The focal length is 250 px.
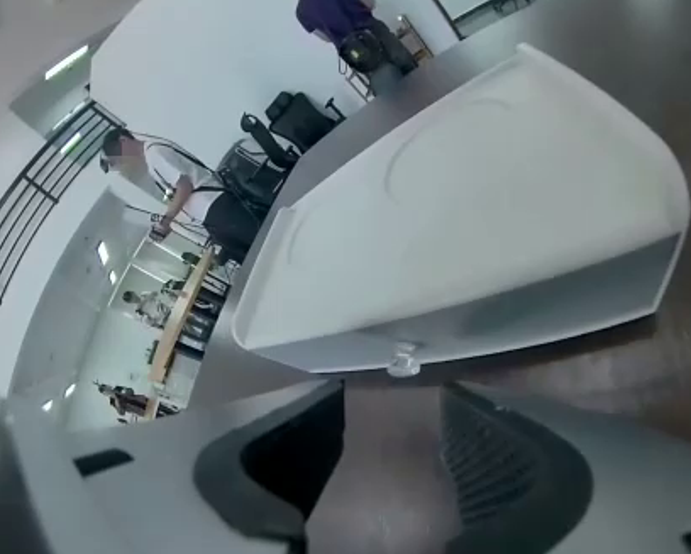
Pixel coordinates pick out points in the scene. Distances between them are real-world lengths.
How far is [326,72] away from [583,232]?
9.337 ft

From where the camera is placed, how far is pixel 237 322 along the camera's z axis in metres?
0.200

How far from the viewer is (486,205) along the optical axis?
8.0 centimetres

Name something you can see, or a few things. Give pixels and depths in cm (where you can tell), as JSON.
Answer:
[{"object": "small clear knob", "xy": [403, 363]}, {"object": "drawer", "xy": [527, 315], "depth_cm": 8.0}]

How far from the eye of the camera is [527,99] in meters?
0.081

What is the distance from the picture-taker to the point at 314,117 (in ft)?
7.937

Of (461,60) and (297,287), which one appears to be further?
(461,60)

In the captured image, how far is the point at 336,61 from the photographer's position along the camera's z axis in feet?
6.510

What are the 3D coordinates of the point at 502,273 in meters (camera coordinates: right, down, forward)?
(0.047, -0.001, 0.068)

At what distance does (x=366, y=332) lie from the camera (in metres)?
0.116

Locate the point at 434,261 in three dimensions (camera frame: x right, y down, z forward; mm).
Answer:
(33, -6, 91)

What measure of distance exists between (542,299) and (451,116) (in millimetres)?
113

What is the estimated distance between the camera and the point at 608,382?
69 mm

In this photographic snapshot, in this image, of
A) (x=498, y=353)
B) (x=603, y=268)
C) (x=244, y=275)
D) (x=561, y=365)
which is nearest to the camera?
(x=603, y=268)

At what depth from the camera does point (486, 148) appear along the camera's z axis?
0.295ft

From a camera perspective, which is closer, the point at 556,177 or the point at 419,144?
the point at 556,177

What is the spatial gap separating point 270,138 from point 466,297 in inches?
114.47

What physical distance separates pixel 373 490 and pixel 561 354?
135 mm
